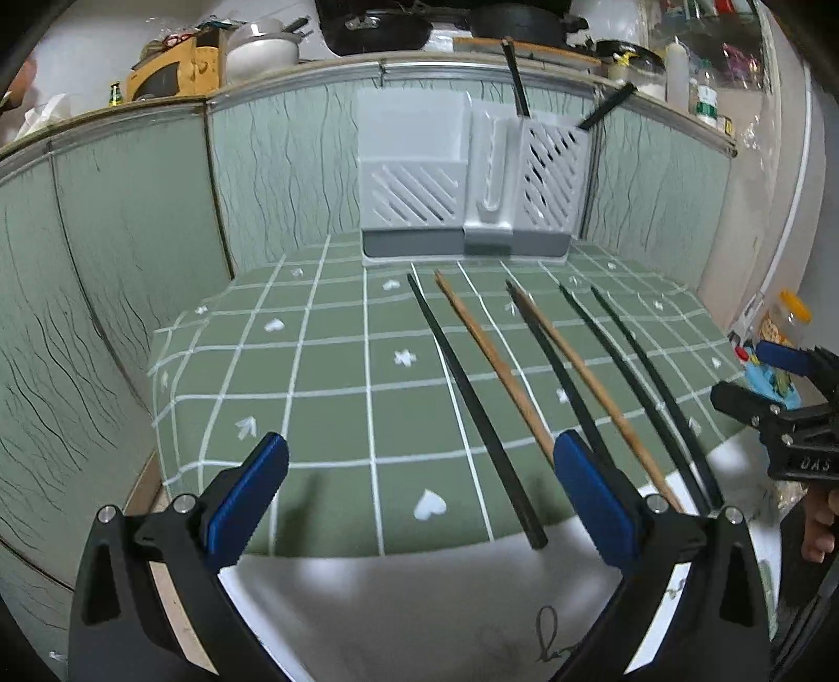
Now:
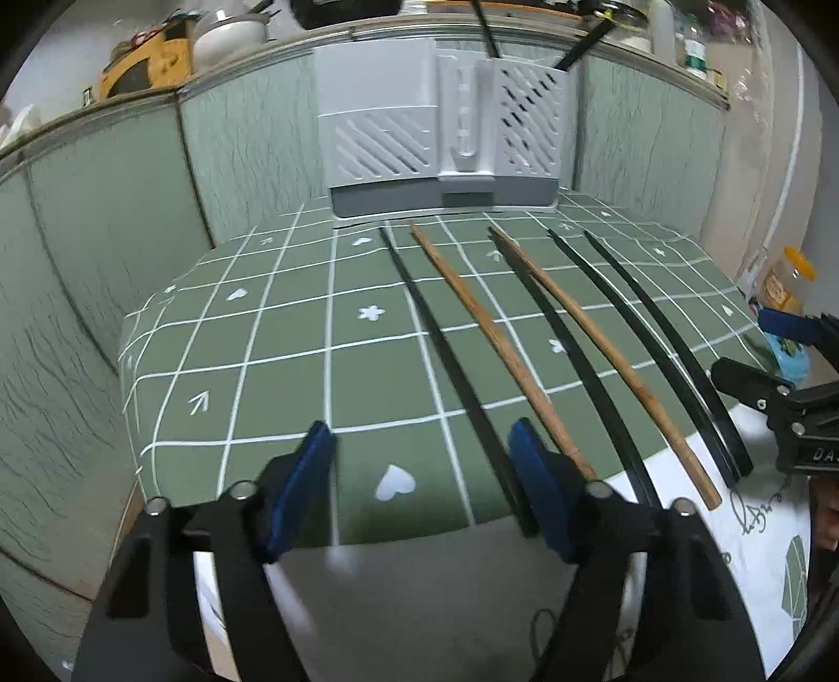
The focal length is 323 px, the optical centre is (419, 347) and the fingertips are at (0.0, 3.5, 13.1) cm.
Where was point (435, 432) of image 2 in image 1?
[462, 464]
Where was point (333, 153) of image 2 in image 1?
[367, 197]
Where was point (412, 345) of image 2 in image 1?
[443, 391]
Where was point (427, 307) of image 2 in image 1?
[454, 356]
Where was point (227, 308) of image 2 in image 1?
[266, 339]
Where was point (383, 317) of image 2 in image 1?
[416, 363]
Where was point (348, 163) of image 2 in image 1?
[381, 208]
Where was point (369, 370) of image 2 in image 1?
[405, 410]
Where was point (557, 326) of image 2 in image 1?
[563, 378]
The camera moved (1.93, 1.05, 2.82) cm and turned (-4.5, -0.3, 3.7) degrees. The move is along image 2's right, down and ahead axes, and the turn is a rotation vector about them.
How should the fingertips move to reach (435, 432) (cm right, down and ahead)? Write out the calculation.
In image 1: (462, 464)
Lens distortion: too large to triangulate
Estimated depth ≈ 12.9 cm
Right of the camera = (x - centre x) * depth / focal length = (435 - 419) * 12.9 / 323 = 0.6 cm
Down from the camera = (y - centre y) * depth / focal length = (432 - 347) * 12.9 / 323 = 3.4 cm
Offset = (right, down, depth) - fingertips = (0.6, 3.4, 12.9) - (0.0, 3.5, 13.1) = (0.6, -0.1, -0.2) cm
Is that point where the fingertips would close? yes
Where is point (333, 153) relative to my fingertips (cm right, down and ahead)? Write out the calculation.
In image 1: (367, 197)
Lens distortion: too large to triangulate
Estimated depth ≈ 23.9 cm
Right of the camera ≈ -7.5 cm
Down from the camera ≈ -16.9 cm
Offset = (right, down, depth) - fingertips = (-7.5, -16.9, 23.9) - (0.0, 3.5, 13.1) = (-7.5, -20.4, 10.8) cm
Is that point where the fingertips would close? no
